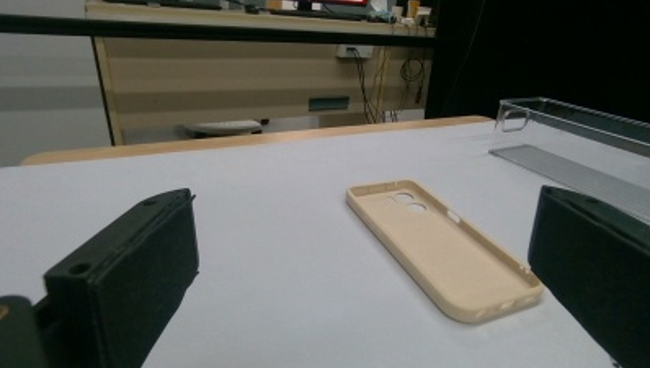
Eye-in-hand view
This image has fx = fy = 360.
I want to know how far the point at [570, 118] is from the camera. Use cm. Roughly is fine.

48 cm

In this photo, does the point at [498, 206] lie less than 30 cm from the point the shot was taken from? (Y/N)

N

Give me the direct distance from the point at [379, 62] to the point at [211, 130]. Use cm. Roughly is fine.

100 cm

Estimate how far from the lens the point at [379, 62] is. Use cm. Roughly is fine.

168 cm

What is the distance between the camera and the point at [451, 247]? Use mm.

285 mm

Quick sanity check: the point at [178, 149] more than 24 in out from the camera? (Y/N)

N

